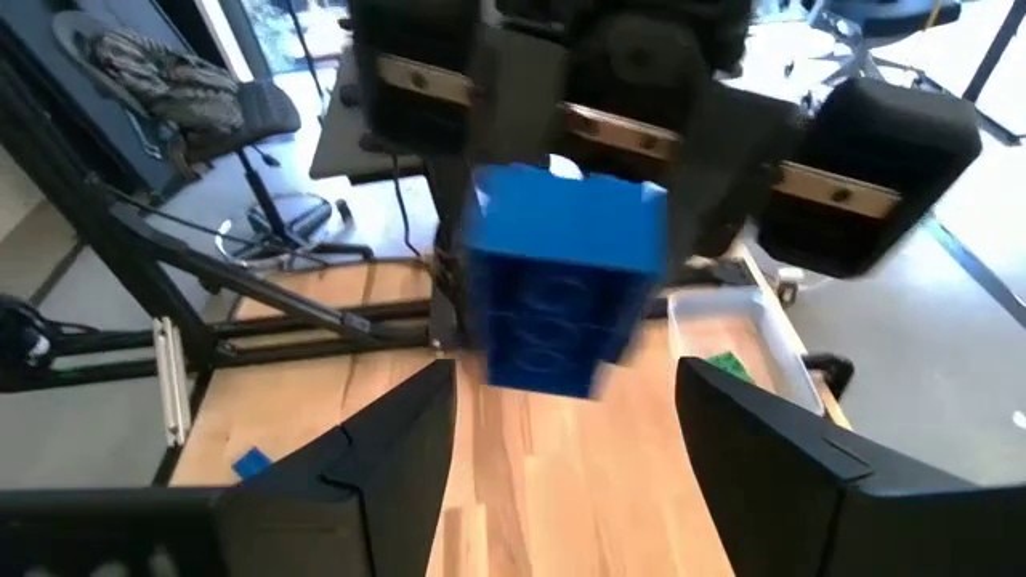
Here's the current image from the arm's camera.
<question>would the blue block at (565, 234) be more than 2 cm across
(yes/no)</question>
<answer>Yes.</answer>
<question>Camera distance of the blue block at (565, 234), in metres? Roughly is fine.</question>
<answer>Maybe 0.10 m.</answer>
